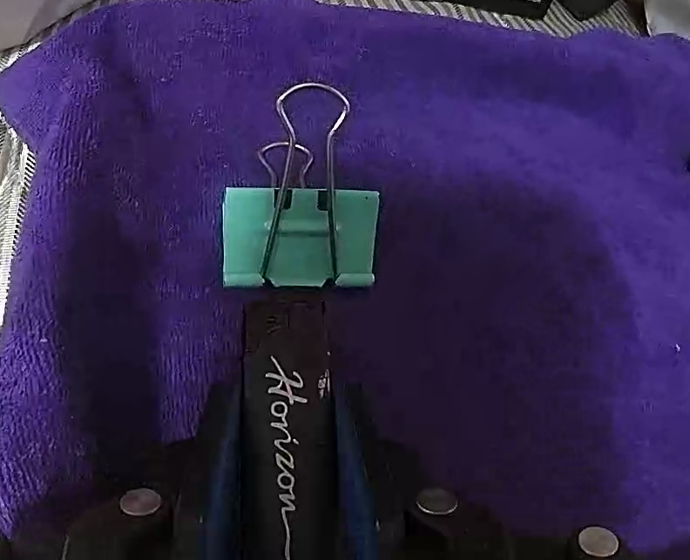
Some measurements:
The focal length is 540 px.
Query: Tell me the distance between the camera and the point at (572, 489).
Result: about 0.136 m
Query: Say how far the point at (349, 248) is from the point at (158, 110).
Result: about 0.072 m
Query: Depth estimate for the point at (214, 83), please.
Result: about 0.156 m
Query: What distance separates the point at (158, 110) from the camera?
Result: about 0.149 m
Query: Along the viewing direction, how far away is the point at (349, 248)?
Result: about 0.144 m
